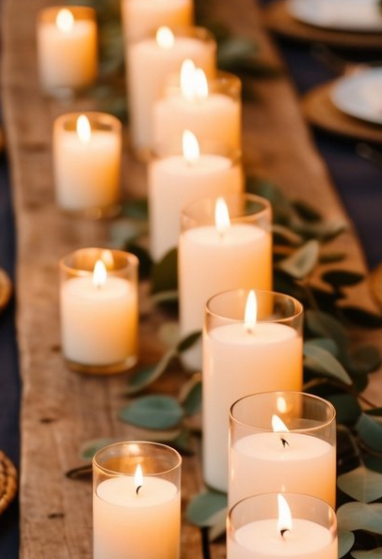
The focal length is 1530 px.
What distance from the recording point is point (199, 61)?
6.75 ft

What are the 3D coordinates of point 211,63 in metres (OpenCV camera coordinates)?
(0.03, -0.29, 2.06)

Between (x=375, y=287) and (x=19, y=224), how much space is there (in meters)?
0.47

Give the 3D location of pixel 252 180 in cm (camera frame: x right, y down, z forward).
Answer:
(8, -12, 189)

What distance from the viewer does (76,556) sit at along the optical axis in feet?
4.07

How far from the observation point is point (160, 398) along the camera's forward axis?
4.77 ft

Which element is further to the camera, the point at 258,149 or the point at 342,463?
the point at 258,149

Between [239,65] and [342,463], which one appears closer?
[342,463]

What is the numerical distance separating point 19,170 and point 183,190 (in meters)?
0.46

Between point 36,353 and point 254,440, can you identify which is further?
point 36,353

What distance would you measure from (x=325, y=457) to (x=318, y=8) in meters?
1.63

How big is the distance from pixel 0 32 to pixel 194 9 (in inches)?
13.2

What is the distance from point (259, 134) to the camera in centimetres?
219

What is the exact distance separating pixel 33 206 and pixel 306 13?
0.87 metres

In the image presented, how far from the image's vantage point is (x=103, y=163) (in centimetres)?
193

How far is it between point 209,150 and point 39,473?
0.50 metres

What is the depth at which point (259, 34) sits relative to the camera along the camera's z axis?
2.58 meters

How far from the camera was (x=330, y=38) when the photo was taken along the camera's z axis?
2.58 m

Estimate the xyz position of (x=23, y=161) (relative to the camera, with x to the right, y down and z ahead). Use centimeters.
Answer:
(-23, -16, 211)

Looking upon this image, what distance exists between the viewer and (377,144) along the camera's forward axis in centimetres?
220

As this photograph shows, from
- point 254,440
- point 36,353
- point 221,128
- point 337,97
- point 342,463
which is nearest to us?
point 254,440

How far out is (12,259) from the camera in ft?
6.16

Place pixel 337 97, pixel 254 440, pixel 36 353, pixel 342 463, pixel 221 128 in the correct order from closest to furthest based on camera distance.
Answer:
pixel 254 440
pixel 342 463
pixel 36 353
pixel 221 128
pixel 337 97
